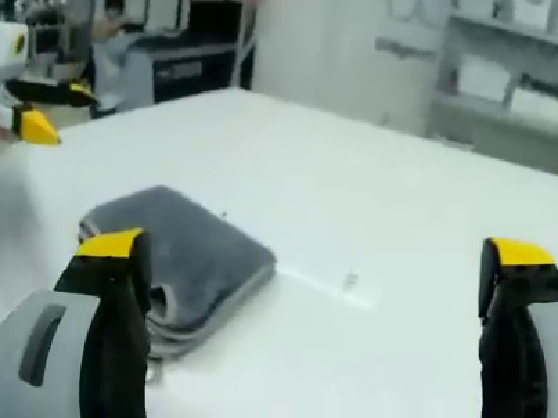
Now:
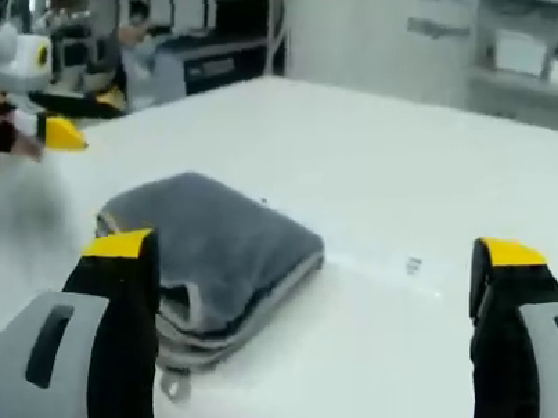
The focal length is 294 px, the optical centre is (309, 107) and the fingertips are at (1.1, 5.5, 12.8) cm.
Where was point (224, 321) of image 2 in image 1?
[193, 318]
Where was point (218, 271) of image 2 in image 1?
[188, 275]
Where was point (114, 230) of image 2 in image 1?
[95, 233]
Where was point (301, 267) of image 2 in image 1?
[255, 276]
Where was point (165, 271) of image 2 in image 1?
[153, 271]
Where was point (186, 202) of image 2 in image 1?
[159, 213]
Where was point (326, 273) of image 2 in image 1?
[275, 282]
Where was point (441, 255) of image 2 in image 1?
[382, 271]
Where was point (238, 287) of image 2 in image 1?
[204, 289]
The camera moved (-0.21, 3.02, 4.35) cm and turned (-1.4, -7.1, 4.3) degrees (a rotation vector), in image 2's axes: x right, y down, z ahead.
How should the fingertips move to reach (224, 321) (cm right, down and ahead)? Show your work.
Match in image 1: (193, 318)
Lens distortion: too large to triangulate
Depth by eye: about 15.1 cm
Right of the camera: about -5.6 cm
Down from the camera: about 14.2 cm
Offset = (right, down, depth) - fingertips = (-5.6, 14.2, 15.1) - (1.1, 5.5, 12.8) = (-6.7, 8.7, 2.3) cm
Would the fingertips close on that exact spot? no
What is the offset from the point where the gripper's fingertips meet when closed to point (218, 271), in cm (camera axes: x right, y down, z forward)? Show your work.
Match in image 1: (188, 275)
Lens distortion: too large to triangulate
Depth by eye: about 18.5 cm
Right of the camera: about -6.8 cm
Down from the camera: about 12.2 cm
Offset = (right, down, depth) - fingertips = (-6.8, 12.2, 18.5) - (1.1, 5.5, 12.8) = (-7.9, 6.7, 5.7) cm
Would the fingertips close on that exact spot? no
